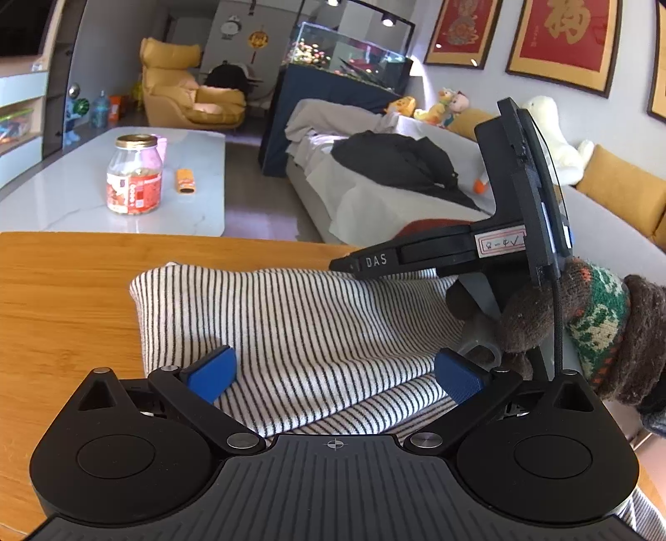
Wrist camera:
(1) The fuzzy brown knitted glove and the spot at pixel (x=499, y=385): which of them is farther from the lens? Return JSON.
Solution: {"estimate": "fuzzy brown knitted glove"}
